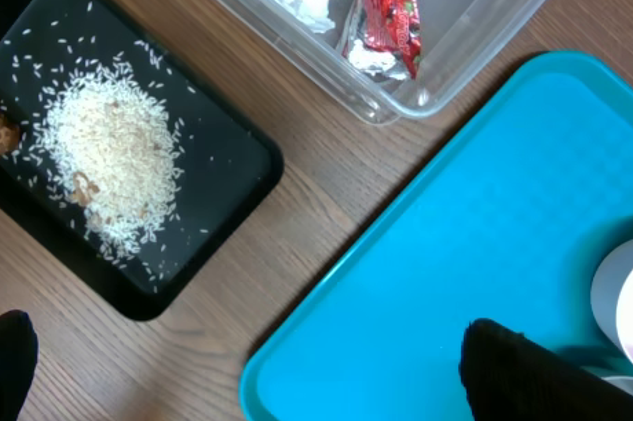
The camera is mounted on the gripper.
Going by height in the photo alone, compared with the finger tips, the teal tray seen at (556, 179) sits higher.
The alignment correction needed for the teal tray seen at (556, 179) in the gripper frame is 256 millimeters to the right and 91 millimeters down.
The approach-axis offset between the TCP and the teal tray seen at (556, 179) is 264 millimeters.
